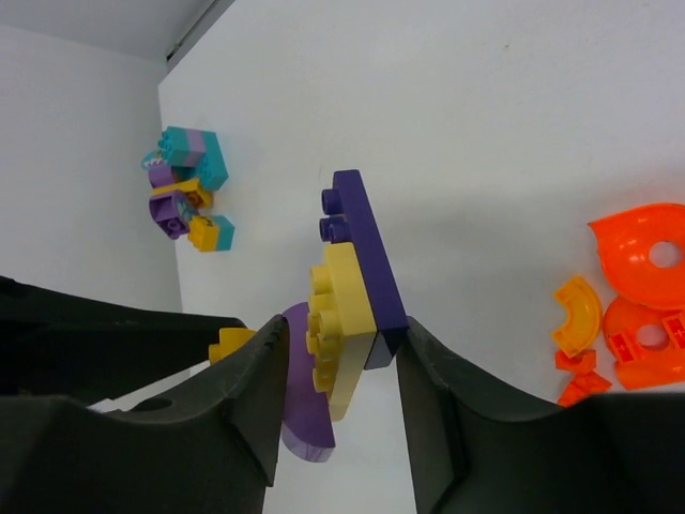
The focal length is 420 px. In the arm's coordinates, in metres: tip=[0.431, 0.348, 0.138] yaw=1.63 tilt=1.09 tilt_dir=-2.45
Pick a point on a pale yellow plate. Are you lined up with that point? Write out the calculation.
Pale yellow plate: at (345, 311)
Spot straight below the gripper: (342, 326)
Gap right in the image ≈ 0.021 m
Gap up in the image ≈ 0.009 m
Image right, in the arm's axes = (cos(yaw), sin(yaw)) = (cos(1.63), sin(1.63)) = (-0.059, 0.998)
Image up, in the arm's axes = (-sin(yaw), cos(yaw)) = (-0.998, -0.059)
Move = gap right × image right + gap up × image up = 0.021 × (-0.059, 0.998) + 0.009 × (-0.998, -0.059) = (-0.010, 0.020) m
Goal = tip + move = (0.431, 0.348) + (-0.010, 0.020) = (0.421, 0.368) m
Distance to move = √((-0.010)² + 0.020²) = 0.022 m
Lined up (within 0.02 m)? 0.022 ≥ 0.02, so no
